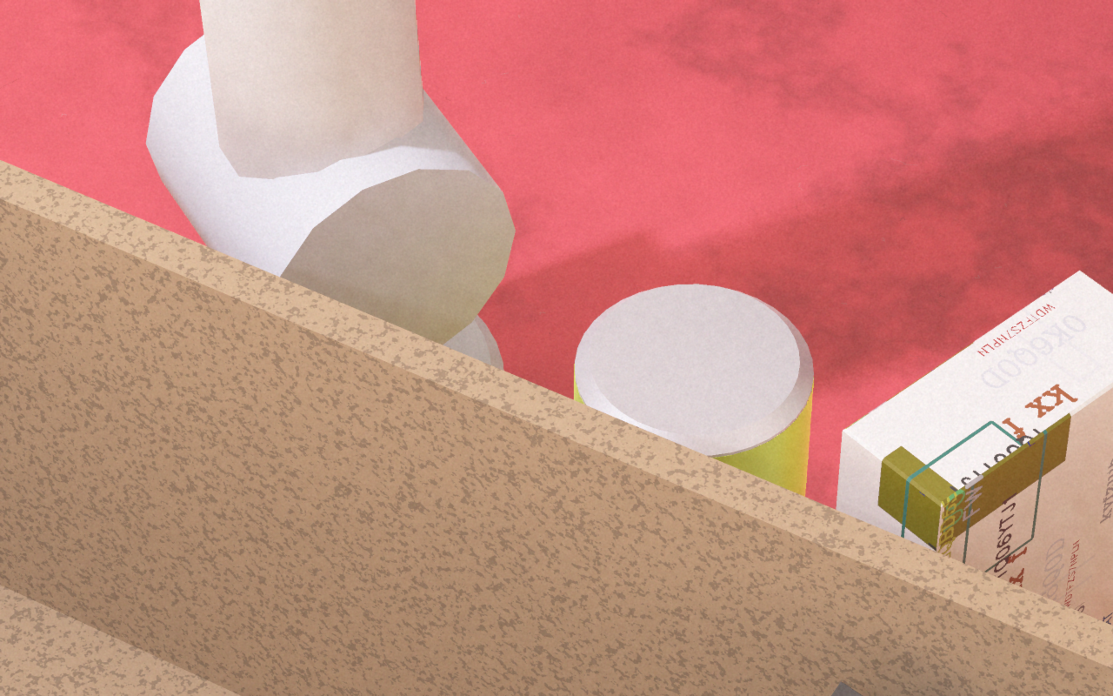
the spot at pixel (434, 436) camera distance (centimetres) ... 111.1
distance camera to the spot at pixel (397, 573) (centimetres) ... 116.0
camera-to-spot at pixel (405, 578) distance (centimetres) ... 115.9
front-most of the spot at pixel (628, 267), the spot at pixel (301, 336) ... spot at pixel (301, 336)
